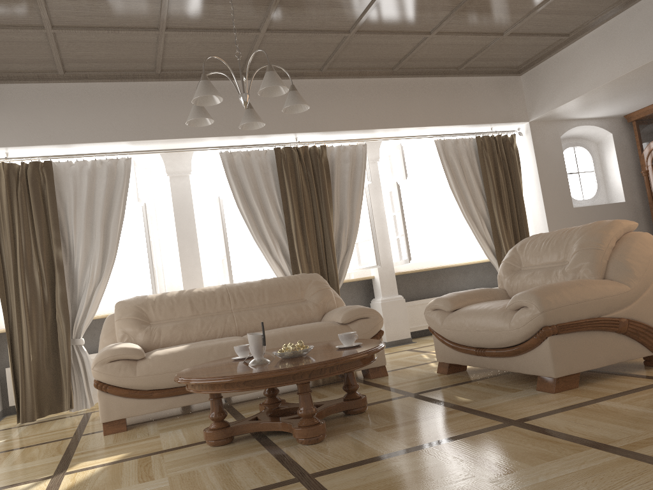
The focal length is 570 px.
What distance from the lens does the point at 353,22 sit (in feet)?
15.6

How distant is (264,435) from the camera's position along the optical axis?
3031 millimetres

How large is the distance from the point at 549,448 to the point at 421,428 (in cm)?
68

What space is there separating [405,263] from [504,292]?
227cm

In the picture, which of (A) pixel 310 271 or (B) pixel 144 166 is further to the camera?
(B) pixel 144 166

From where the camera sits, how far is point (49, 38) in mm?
4234

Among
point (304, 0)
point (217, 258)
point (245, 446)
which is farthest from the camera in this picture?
point (217, 258)

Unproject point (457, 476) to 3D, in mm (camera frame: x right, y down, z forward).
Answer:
(464, 819, 2003)

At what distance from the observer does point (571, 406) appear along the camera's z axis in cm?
270

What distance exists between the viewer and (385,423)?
290 centimetres

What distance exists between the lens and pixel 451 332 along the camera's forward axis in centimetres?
383

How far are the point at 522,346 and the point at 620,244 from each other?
0.92m

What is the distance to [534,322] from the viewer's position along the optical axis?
304 cm

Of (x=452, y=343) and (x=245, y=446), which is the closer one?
(x=245, y=446)

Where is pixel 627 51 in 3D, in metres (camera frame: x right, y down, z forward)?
(2.79, -1.79, 5.23)

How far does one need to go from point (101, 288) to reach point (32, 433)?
1344mm

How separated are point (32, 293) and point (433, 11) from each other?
414 centimetres

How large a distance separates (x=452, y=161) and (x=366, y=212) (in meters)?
1.13

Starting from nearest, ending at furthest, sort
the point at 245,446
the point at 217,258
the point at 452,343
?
the point at 245,446 < the point at 452,343 < the point at 217,258

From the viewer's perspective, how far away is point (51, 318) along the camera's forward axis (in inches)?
192

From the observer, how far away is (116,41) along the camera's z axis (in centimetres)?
446

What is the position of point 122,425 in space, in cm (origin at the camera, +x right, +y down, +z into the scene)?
(-134, 119, 371)

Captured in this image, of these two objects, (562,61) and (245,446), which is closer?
(245,446)
